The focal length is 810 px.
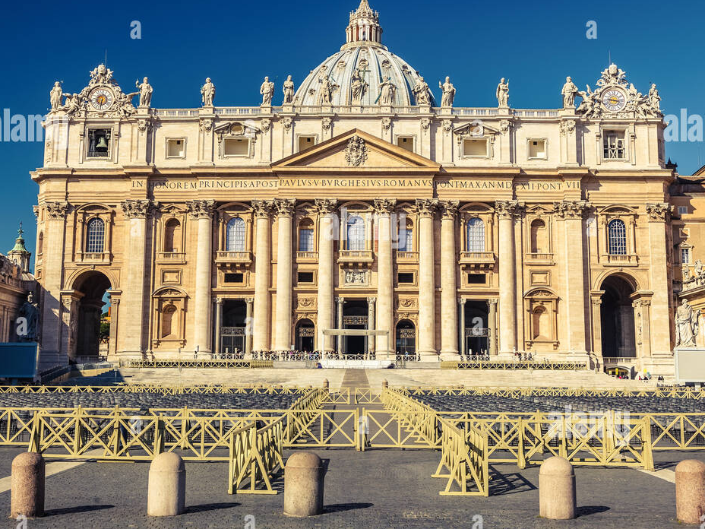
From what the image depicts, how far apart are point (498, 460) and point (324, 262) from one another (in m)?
47.2

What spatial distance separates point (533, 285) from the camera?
2592 inches

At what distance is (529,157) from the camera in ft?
221

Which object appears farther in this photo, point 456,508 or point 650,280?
point 650,280

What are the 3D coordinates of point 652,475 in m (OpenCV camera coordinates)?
(6.01, 4.23, 16.13)

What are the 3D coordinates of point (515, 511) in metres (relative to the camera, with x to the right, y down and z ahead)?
(2.42, 3.67, 11.99)

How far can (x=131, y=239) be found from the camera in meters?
66.3

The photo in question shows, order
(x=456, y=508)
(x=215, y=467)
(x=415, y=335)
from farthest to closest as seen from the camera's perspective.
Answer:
1. (x=415, y=335)
2. (x=215, y=467)
3. (x=456, y=508)

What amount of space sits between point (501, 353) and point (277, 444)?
49255mm

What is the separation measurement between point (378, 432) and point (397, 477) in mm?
5475

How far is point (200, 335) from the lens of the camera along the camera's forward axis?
2540 inches

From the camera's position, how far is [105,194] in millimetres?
67561

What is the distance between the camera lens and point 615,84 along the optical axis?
69090 mm

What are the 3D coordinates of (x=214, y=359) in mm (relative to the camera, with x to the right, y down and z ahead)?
(-10053, 6896, 59102)

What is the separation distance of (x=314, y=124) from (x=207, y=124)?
8.90 m

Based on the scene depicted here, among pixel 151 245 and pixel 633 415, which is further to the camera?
pixel 151 245

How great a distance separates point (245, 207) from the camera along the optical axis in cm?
6689

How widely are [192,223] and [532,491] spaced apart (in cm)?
5594

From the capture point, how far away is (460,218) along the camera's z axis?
66.6 meters

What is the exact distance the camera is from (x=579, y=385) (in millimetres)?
48432

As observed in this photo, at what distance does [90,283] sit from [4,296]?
409 inches

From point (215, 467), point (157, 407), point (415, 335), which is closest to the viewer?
point (215, 467)

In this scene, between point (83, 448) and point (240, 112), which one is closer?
point (83, 448)
